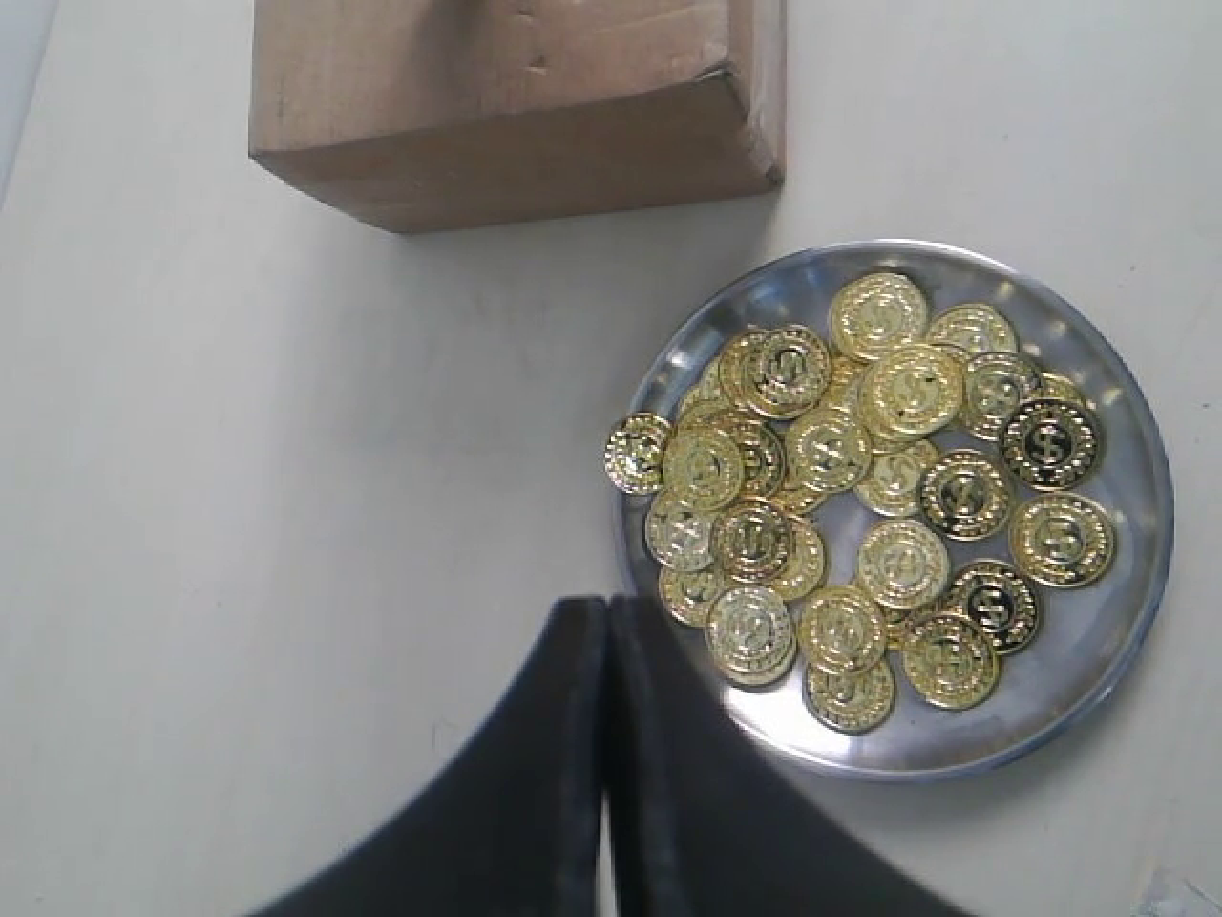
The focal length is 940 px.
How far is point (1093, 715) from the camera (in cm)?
33.2
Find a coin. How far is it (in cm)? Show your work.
Pixel: (1062, 535)
Endpoints: (1063, 493), (1063, 585)
Apparent size = 585 - 493 = 92 px
Real size: about 3.3 cm
Distance = focal length * real size / apparent size = 940 * 3.3 / 92 = 33.7 cm
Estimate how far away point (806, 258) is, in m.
0.38
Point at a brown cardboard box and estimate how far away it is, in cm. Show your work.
Pixel: (413, 113)
Endpoints: (251, 115), (781, 115)
Apparent size = 781 - 251 = 530 px
Real size: about 20.7 cm
Distance = focal length * real size / apparent size = 940 * 20.7 / 530 = 36.7 cm
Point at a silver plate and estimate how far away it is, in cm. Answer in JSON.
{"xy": [1096, 625], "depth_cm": 33.0}
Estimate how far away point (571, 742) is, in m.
0.08
